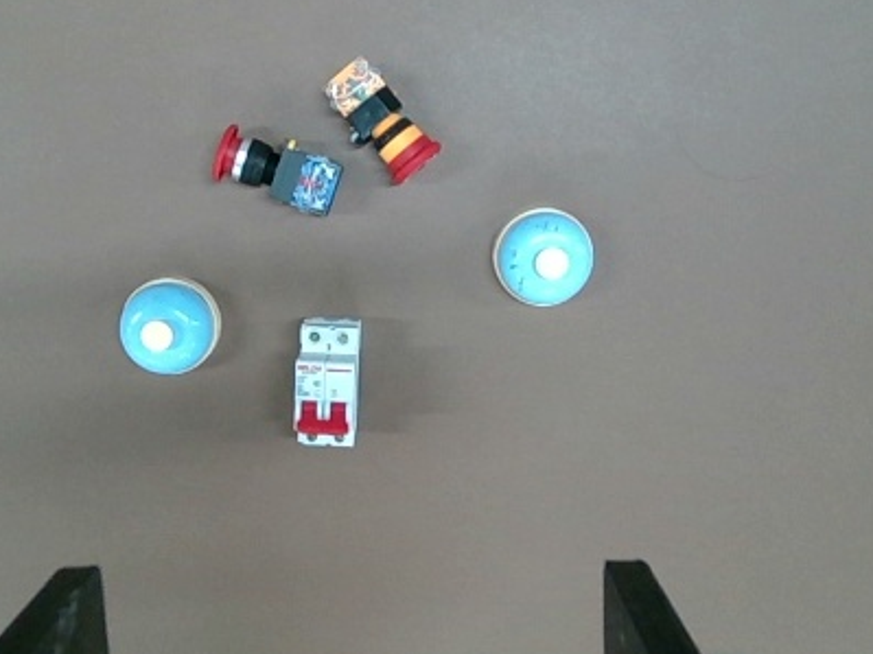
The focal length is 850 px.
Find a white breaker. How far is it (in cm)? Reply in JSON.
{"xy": [329, 342], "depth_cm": 52.3}
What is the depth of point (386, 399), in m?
0.573
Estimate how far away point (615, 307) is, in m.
0.565
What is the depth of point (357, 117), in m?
0.522
